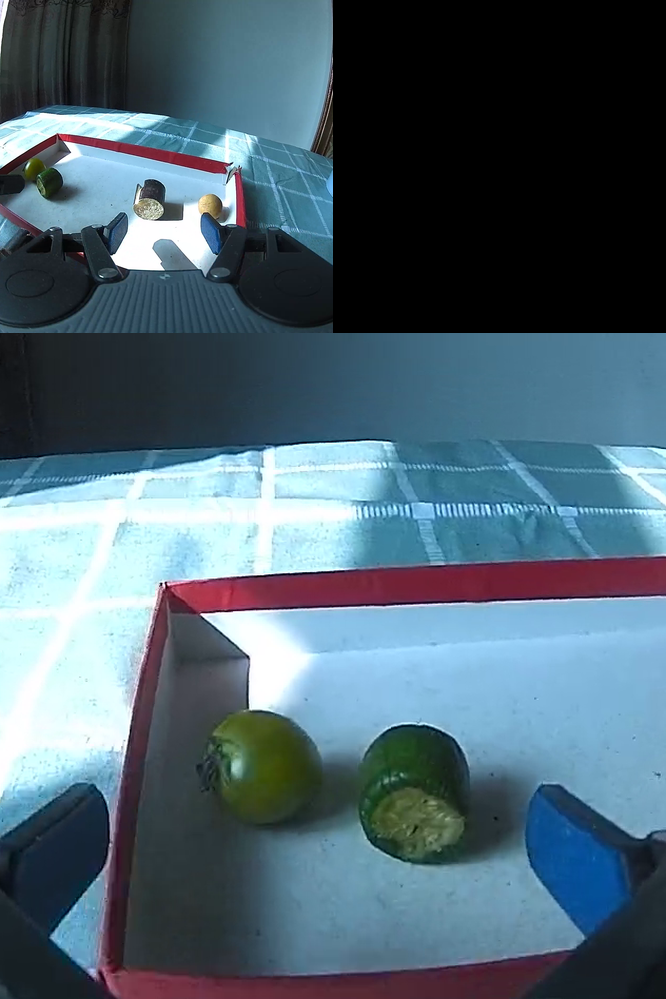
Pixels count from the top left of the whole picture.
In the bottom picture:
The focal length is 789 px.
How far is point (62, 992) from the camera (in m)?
0.064
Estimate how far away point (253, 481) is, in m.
0.528
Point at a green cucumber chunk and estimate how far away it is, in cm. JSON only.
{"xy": [414, 808], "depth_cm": 21.4}
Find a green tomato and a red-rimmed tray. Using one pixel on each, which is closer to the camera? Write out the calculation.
Green tomato: at (262, 766), depth ≈ 22.3 cm
Red-rimmed tray: at (552, 569), depth ≈ 32.8 cm
Comparison: 22.3 < 32.8
Closer to the camera: green tomato
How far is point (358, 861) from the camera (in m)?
0.221
